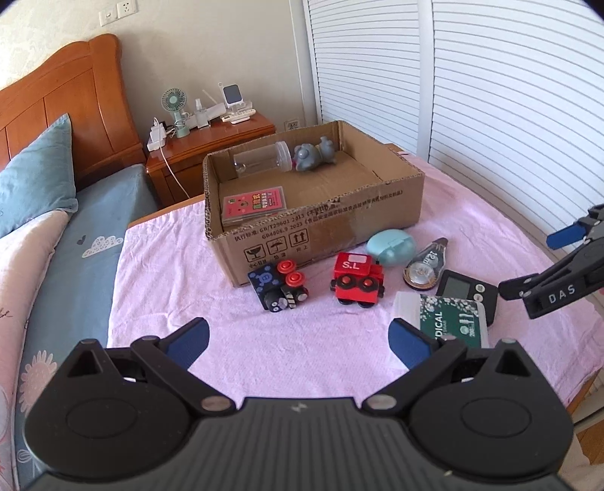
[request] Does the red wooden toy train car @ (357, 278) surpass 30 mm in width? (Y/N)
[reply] Y
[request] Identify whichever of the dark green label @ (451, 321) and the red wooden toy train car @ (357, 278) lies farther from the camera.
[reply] red wooden toy train car
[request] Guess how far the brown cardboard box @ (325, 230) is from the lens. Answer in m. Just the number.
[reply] 0.299
